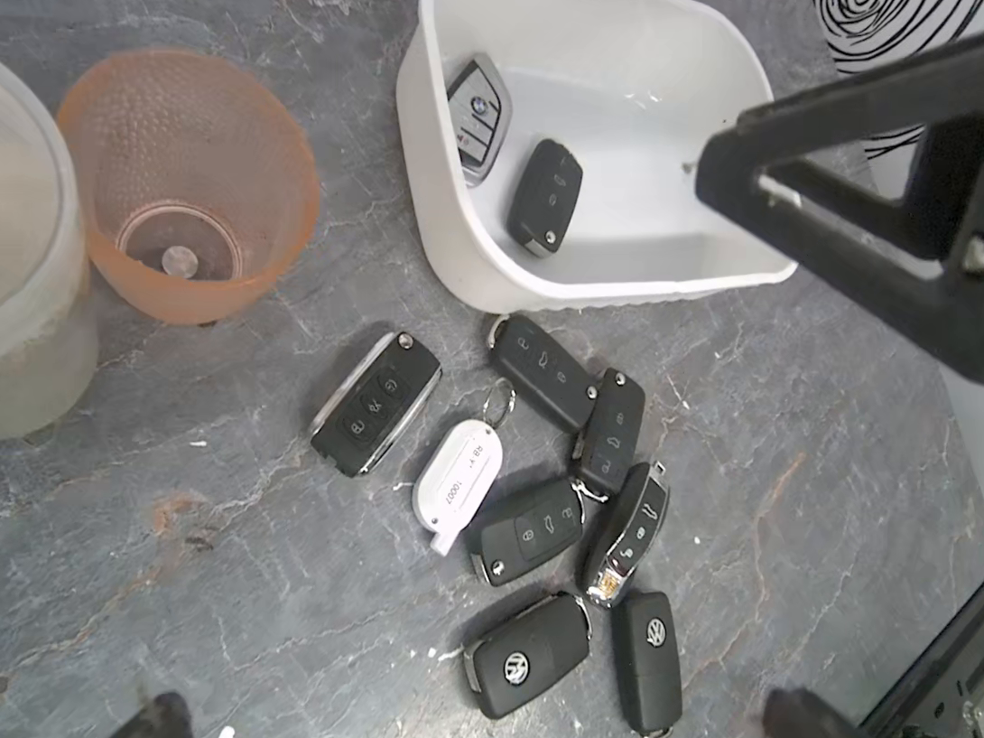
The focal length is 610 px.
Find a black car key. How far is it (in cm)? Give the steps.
Position in the image: (518, 659)
Opposite edges: (472, 688), (587, 619)
Apparent size = √((587 - 472)² + (688 - 619)²) = 134 px
Real size ≈ 6.5 cm
Depth = focal length × real size / apparent size = 610 × 6.5 / 134 = 29.6 cm
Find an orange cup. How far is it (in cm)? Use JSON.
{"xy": [188, 144], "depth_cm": 22.7}
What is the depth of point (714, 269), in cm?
40.7
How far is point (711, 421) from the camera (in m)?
0.393
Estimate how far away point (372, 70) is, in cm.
31.8
